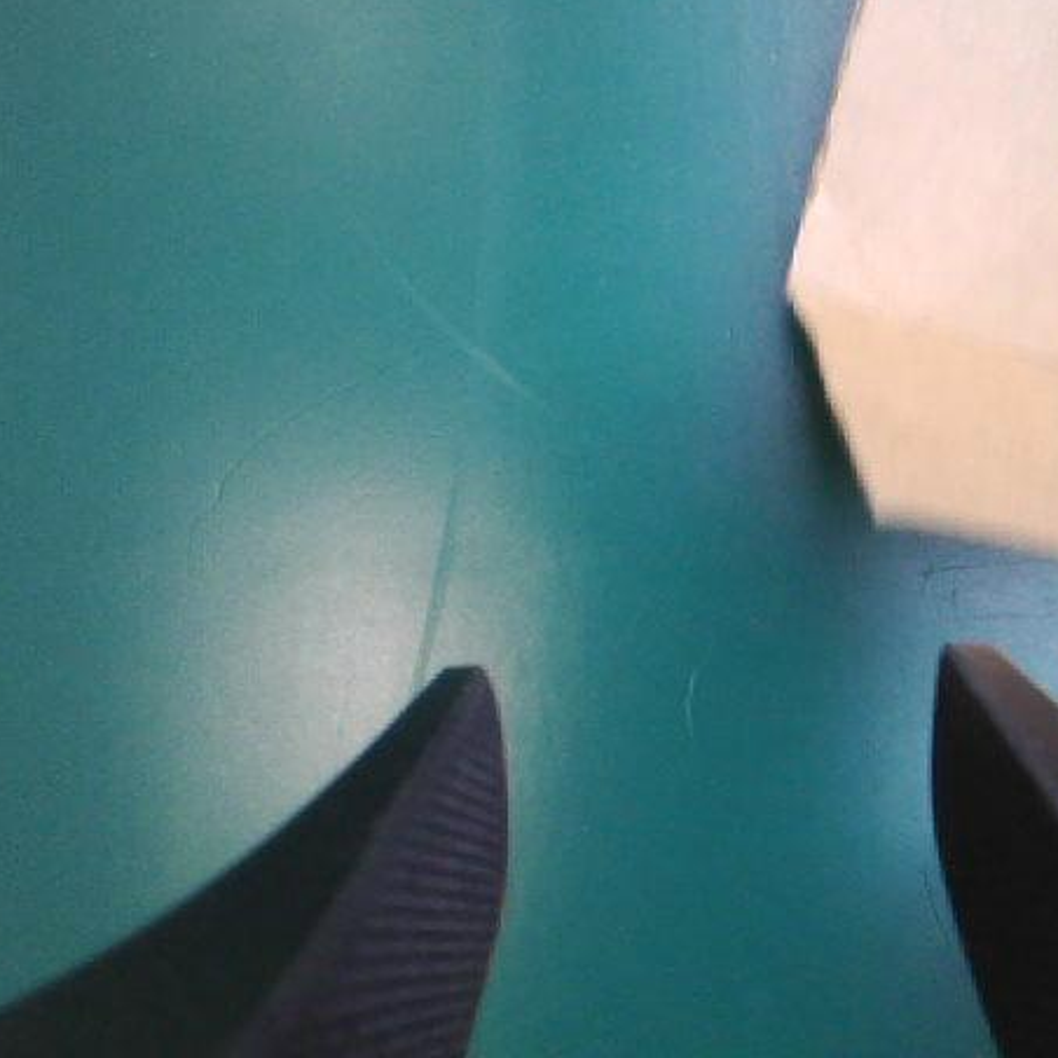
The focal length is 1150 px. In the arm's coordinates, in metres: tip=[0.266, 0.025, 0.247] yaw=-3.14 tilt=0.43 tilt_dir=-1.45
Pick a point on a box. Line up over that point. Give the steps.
Box: at (1040, 427)
Where the gripper would land: (748, 607)
Gap right in the image ~ 0.073 m
Gap up in the image ~ 0.044 m
Image right, in the arm's axes = (cos(yaw), sin(yaw)) = (cos(-3.14), sin(-3.14)) = (-1.000, -0.002)
Image up, in the arm's axes = (-sin(yaw), cos(yaw)) = (0.002, -1.000)
Move = gap right * image right + gap up * image up = 0.073 * (-1.000, -0.002) + 0.044 * (0.002, -1.000) = (-0.073, -0.044) m
New position = tip + move = (0.266, 0.025) + (-0.073, -0.044) = (0.193, -0.019) m
Length of the move = sqrt((-0.073)**2 + (-0.044)**2) = 0.085 m
Lined up before the move (within 0.02 m)? 0.085 >= 0.02, so no
